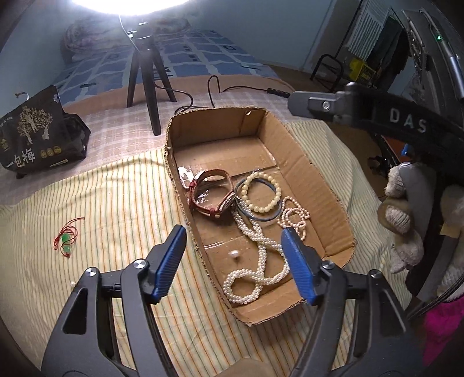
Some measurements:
Give me the depth of the striped sheet located at 126,199. Answer: Approximately 214 mm.
Say how far the striped sheet located at 126,199 is from the box located at 239,140. Answer: Approximately 207 mm.
What distance is the box located at 239,140 from the camera at? Answer: Approximately 308 mm.
Is the breadth of the red-strapped watch located at 213,212 smaller than 130 mm? Answer: Yes.
